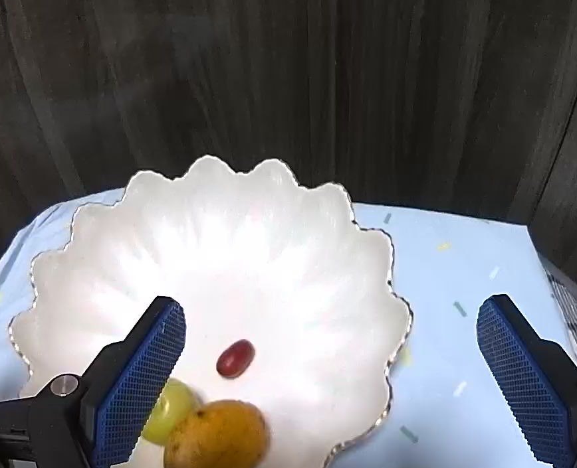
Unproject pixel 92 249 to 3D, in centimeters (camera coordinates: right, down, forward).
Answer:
(-16.8, 1.7, 32.4)

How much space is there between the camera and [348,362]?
0.274m

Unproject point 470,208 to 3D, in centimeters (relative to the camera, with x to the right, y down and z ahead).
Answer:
(22.2, -2.8, 46.7)

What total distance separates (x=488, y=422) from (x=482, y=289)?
120 mm

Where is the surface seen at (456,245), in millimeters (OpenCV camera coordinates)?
(154, 13, 357)

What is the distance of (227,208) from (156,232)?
0.221 feet

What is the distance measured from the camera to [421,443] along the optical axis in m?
0.244

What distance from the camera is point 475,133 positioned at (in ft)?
1.336

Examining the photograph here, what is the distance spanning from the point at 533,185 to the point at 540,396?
36.2cm

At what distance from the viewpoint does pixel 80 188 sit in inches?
20.59

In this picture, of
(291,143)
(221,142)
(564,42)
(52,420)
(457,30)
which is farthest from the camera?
(291,143)

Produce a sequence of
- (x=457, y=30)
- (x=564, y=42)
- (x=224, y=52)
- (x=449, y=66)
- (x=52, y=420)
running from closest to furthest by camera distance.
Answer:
(x=52, y=420) → (x=564, y=42) → (x=457, y=30) → (x=449, y=66) → (x=224, y=52)

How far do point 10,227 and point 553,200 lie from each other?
683 mm

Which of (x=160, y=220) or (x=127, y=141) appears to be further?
(x=127, y=141)

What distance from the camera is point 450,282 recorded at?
33.2cm

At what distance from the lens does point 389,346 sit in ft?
0.793

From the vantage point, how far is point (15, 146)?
433 mm

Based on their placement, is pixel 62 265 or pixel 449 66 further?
pixel 449 66

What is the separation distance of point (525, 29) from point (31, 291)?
0.526 m

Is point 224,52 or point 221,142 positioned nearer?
point 224,52

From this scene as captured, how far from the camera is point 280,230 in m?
0.348

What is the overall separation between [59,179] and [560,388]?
57.7 cm

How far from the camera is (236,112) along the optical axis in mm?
575
